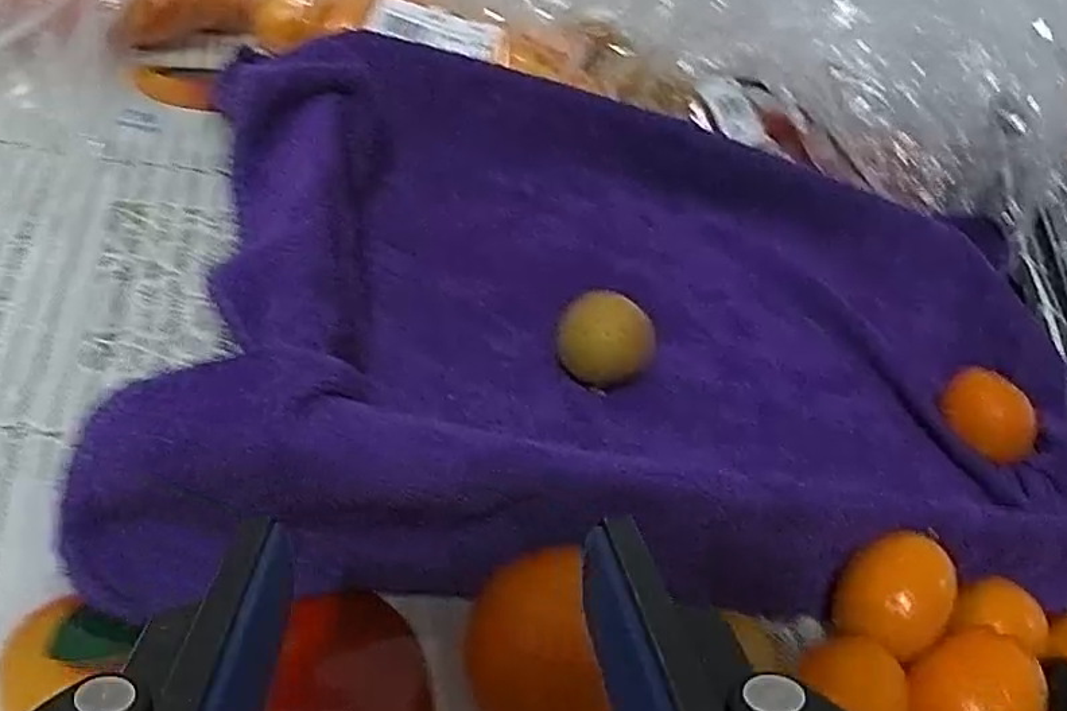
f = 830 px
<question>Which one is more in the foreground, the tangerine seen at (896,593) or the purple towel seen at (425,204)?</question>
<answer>tangerine</answer>
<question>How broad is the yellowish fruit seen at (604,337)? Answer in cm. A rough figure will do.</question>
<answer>3</answer>
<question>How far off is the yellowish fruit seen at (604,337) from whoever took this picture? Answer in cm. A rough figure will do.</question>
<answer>23</answer>
